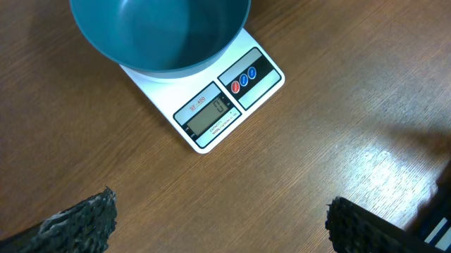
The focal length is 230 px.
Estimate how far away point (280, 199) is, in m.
0.29
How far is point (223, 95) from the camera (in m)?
0.29
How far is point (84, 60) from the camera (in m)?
0.30
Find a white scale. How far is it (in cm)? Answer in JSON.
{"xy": [207, 100], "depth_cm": 28.5}
